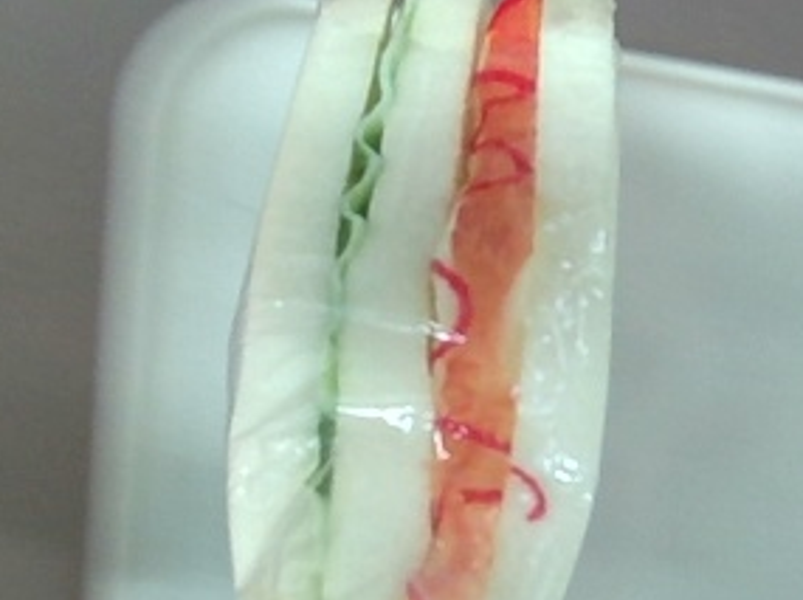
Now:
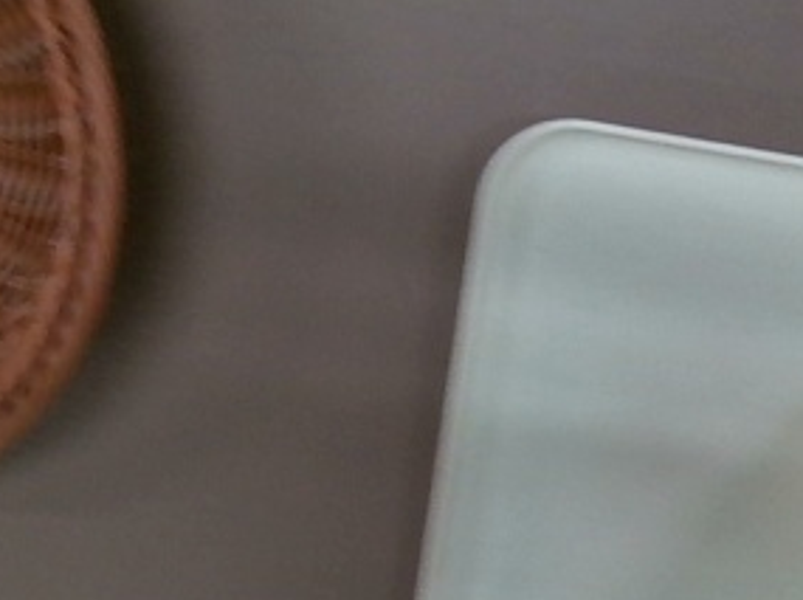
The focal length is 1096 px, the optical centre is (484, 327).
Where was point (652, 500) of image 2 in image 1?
hidden
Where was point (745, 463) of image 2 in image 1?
hidden
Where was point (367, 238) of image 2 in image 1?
out of view
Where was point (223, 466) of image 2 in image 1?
out of view
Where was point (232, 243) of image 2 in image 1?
out of view
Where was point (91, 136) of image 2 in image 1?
out of view
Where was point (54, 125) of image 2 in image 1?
out of view
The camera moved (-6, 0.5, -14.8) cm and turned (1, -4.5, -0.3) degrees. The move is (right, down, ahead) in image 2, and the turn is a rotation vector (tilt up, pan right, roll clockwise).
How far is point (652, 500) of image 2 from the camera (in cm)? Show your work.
Same point in image 1: hidden, so can't triangulate
Depth ~ 43.6 cm
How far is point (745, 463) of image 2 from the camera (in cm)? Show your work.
Same point in image 1: hidden, so can't triangulate
Depth ~ 42.7 cm
